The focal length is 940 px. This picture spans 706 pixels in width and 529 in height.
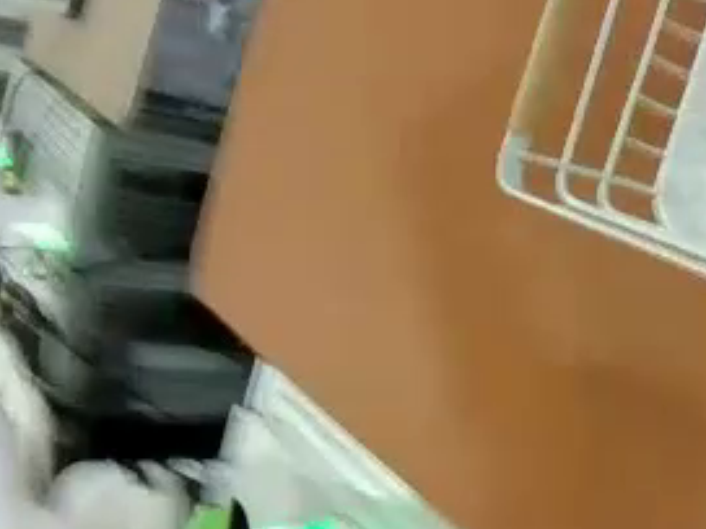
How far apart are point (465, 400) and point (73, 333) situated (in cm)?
166.1

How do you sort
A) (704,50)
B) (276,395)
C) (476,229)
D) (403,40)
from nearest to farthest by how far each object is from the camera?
(704,50)
(476,229)
(403,40)
(276,395)

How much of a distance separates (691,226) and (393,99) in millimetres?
351

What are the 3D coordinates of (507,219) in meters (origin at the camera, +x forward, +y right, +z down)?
(0.681, 0.112, -0.034)

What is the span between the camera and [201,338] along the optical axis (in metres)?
2.468

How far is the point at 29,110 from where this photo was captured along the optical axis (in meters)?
2.738

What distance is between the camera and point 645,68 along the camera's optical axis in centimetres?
57.9

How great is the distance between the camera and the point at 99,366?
225.7cm

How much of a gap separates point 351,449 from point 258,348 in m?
0.144

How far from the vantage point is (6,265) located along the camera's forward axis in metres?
2.466

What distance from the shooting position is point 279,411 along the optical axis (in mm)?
1123

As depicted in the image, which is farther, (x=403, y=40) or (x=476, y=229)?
(x=403, y=40)

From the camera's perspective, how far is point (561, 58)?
65.1 cm

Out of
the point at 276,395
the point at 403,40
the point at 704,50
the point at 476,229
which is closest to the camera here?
the point at 704,50

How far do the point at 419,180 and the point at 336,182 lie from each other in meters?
0.132

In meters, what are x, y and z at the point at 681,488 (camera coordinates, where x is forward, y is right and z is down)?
(0.526, 0.193, 0.135)

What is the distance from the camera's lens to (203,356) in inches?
93.83

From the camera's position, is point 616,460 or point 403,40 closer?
point 616,460

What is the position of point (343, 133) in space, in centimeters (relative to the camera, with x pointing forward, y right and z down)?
(88.4, -1.0, -12.3)

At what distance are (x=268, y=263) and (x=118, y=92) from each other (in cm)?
123.1

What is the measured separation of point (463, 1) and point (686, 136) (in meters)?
0.276

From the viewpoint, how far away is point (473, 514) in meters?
0.678
